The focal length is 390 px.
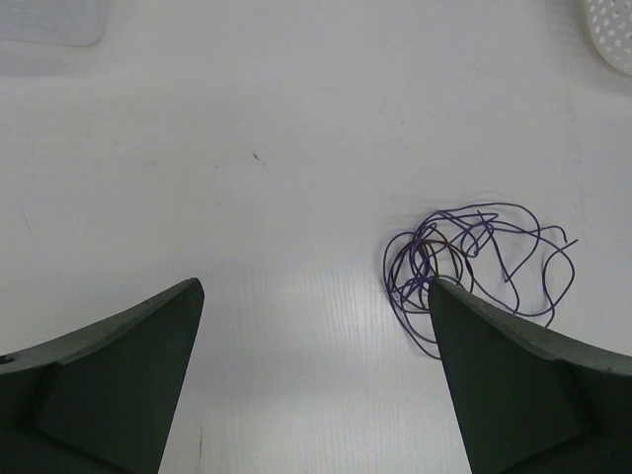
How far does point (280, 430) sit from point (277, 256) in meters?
0.13

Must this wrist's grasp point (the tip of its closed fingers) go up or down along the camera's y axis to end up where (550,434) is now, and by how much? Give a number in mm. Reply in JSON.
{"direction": "down", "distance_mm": 19}

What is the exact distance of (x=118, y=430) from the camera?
89mm

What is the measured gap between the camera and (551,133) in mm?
361

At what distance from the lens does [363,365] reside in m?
0.31

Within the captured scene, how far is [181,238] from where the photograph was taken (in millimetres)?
306

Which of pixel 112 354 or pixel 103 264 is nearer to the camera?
pixel 112 354

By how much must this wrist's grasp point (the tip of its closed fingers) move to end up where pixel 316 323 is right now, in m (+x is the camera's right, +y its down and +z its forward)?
(0.000, 0.046, 0.158)

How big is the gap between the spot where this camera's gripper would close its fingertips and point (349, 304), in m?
0.17

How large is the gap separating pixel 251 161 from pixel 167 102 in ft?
0.28

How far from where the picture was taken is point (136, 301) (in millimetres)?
294

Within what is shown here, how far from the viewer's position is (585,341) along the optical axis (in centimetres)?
33.1

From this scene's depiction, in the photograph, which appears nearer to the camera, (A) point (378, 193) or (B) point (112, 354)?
(B) point (112, 354)

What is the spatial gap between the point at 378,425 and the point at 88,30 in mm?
399

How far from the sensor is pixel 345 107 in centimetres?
34.0

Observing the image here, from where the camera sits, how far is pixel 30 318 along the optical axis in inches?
11.17

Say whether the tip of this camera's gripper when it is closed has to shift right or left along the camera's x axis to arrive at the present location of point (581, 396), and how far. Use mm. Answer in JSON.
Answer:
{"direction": "right", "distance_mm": 46}

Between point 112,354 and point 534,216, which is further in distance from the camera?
point 534,216

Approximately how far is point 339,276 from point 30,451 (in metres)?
0.26

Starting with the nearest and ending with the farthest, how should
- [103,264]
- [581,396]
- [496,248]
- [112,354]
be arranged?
[581,396]
[112,354]
[103,264]
[496,248]

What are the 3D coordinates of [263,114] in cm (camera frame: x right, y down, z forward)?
(-4.7, -11.0, 33.0)

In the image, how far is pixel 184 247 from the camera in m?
0.30

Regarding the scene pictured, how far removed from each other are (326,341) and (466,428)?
196mm

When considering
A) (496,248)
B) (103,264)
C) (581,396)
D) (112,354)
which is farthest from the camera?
(496,248)

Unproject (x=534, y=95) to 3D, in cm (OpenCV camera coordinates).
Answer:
(20.6, -14.1, 36.6)

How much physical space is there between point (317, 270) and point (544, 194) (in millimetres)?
220

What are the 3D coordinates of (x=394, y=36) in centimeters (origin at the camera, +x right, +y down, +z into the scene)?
(7.1, -19.3, 35.8)
